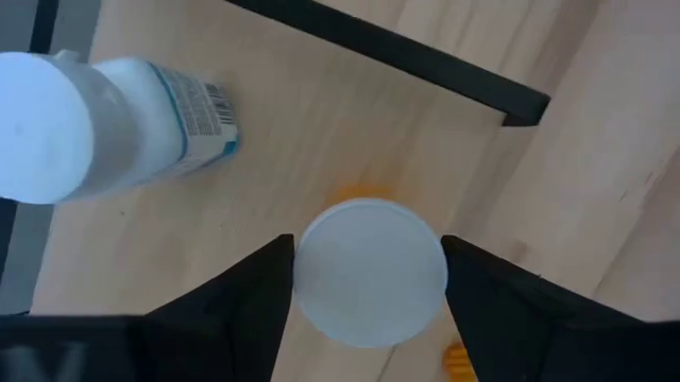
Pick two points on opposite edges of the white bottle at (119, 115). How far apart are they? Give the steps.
Actual span ~ 3.9 cm
Opposite edges: (119, 59), (119, 189)
Span in pixels = 189 - 59 = 130 px
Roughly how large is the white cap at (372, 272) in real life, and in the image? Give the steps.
Actual span ~ 4.3 cm
Opposite edges: (294, 272), (446, 272)
Span in pixels = 446 - 294 = 152 px
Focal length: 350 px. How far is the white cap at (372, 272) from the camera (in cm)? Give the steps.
Depth = focal length * actual span / span in pixels = 350 * 4.3 / 152 = 9.9 cm
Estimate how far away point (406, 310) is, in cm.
9.7
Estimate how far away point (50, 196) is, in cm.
8.9
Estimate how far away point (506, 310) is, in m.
0.07
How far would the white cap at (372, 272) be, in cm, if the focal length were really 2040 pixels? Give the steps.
Depth = focal length * actual span / span in pixels = 2040 * 4.3 / 152 = 57.7 cm
